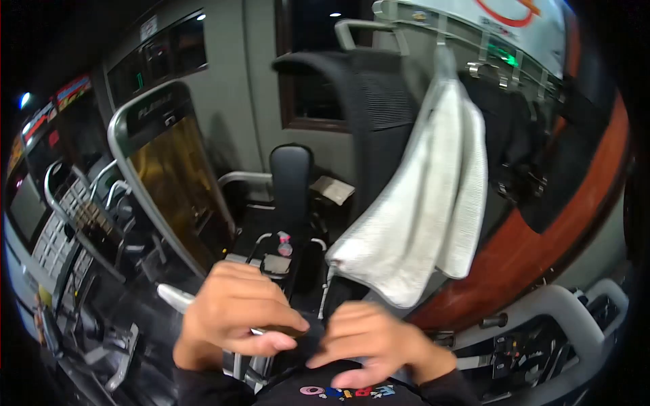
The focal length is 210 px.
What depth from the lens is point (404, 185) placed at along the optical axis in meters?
0.211

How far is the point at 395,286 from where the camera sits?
0.292 metres

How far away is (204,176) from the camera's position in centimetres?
137.2

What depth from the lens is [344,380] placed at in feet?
0.471

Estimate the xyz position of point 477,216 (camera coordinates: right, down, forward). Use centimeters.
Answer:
(20.2, 0.4, 21.8)

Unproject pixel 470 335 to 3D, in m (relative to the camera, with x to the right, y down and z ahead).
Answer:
(0.929, 0.773, 0.891)

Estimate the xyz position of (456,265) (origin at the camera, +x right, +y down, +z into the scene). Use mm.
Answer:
(210, 82, 272)

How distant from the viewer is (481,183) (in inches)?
7.59

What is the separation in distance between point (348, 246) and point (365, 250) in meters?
0.023

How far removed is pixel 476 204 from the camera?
209mm

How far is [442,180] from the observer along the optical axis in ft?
0.687

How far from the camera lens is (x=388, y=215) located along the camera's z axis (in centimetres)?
22.4

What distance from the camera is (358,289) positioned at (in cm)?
33.4
